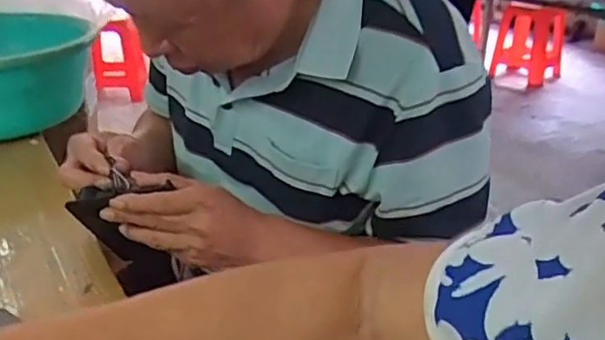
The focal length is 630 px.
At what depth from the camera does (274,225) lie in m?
0.667

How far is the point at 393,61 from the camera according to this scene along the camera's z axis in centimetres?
60.2

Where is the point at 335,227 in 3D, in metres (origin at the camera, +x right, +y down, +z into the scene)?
(0.036, 0.063, 0.687)

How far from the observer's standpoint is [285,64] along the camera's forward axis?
64.7 centimetres

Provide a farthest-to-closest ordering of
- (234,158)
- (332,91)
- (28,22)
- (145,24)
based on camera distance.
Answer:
(28,22)
(234,158)
(332,91)
(145,24)

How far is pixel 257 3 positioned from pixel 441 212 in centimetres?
27.4

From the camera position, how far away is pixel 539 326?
252 millimetres

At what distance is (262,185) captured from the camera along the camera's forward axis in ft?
2.357

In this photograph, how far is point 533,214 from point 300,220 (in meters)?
0.407

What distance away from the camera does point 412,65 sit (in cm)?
59.6

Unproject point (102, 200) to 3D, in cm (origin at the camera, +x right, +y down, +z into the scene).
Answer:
(-19.2, 2.9, 59.8)

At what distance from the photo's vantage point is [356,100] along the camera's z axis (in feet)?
2.069

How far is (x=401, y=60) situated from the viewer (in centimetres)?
60.1

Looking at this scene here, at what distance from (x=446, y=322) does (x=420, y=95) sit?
32.7 centimetres

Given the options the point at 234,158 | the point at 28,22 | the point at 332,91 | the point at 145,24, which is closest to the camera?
the point at 145,24

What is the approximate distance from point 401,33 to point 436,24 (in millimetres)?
72

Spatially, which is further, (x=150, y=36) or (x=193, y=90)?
(x=193, y=90)

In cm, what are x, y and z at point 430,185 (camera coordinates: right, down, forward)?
(12.4, 1.5, 61.6)

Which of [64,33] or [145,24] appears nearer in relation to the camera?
[145,24]

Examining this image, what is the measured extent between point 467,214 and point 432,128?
0.109m

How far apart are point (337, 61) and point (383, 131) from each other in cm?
8.0

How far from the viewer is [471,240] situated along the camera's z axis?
31.8 cm

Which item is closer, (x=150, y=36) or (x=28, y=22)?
(x=150, y=36)
